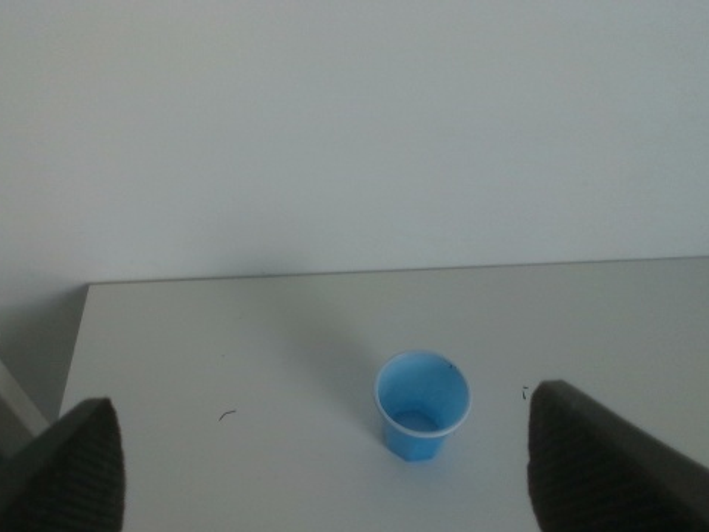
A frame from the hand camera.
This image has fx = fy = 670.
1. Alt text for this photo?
A small blue cup stands on a pale surface between two dark gripper fingers.
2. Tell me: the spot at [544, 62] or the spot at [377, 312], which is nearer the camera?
The spot at [544, 62]
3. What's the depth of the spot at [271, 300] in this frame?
About 64.8 centimetres
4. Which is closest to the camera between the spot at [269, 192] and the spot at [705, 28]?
The spot at [705, 28]
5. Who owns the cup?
Can't tell from a photo.
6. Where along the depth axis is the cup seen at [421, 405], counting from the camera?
About 55.5 centimetres
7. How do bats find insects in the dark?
Many bats make high-pitched calls and listen for the echoes.
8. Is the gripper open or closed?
It's open.
